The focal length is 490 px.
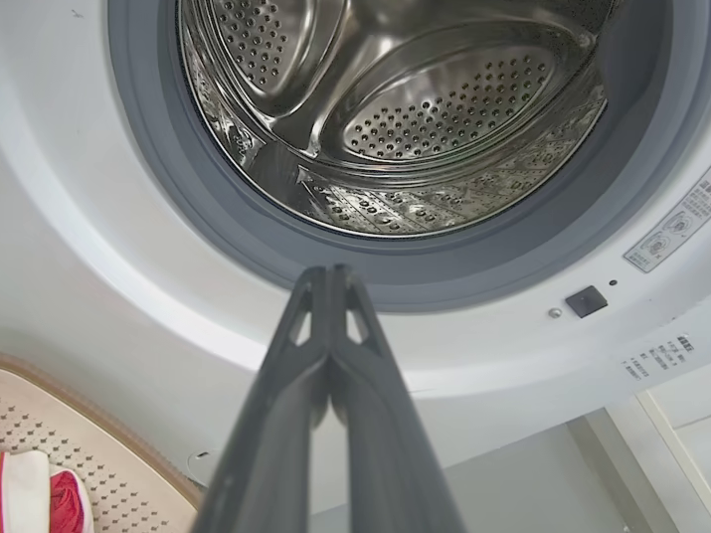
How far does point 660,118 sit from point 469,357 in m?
0.224

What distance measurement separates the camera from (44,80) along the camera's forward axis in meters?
0.297

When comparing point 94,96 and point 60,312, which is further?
point 60,312

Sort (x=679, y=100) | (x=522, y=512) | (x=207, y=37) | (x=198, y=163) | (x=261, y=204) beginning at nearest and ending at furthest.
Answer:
(x=679, y=100), (x=198, y=163), (x=261, y=204), (x=207, y=37), (x=522, y=512)

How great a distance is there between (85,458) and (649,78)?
520mm

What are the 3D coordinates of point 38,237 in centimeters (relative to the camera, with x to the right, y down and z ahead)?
(-23.6, -2.2, 35.3)

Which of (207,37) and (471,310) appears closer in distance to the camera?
(471,310)

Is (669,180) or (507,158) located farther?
(507,158)

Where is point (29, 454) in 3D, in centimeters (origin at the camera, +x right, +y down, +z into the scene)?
(-29.1, 16.9, 42.5)

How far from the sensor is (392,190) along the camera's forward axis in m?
0.744

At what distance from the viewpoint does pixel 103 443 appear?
1.360 feet

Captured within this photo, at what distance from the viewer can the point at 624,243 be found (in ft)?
1.105

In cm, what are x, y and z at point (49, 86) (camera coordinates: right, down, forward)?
(-19.6, -11.6, 30.0)

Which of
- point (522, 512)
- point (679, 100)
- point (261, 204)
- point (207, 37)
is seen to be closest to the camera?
point (679, 100)

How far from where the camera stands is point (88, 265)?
14.35 inches

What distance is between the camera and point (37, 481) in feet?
1.347

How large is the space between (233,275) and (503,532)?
903 mm

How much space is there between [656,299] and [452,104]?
43.5cm

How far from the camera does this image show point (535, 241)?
0.350m

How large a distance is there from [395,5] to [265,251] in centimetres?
41.7

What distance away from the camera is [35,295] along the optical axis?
0.392 metres

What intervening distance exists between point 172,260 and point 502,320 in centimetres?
26.4

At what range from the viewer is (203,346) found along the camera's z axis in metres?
0.410
